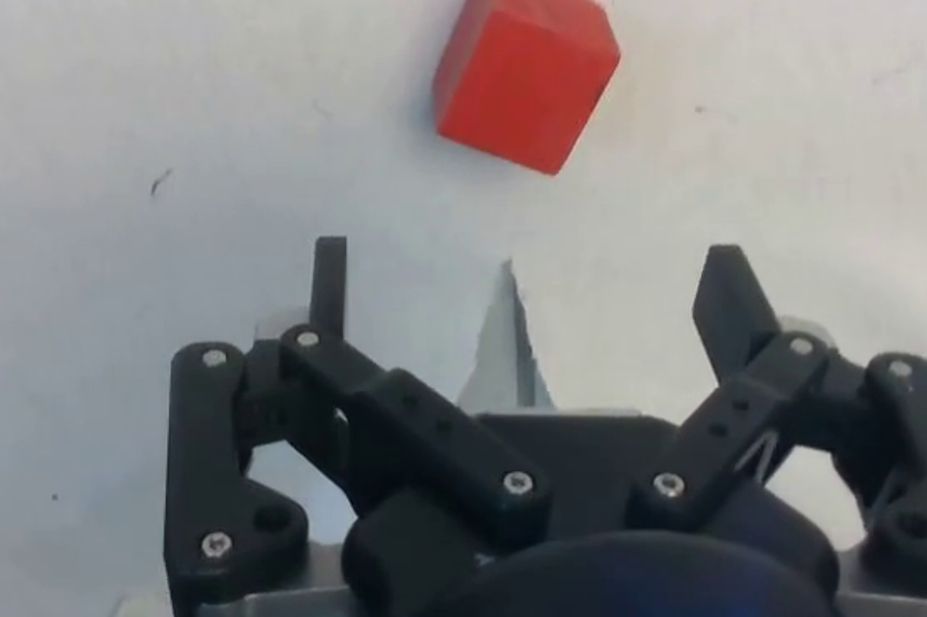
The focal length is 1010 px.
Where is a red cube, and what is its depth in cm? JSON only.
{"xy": [531, 56], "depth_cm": 34.4}
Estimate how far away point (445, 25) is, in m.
0.390
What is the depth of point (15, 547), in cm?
58.9
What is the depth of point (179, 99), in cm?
41.0
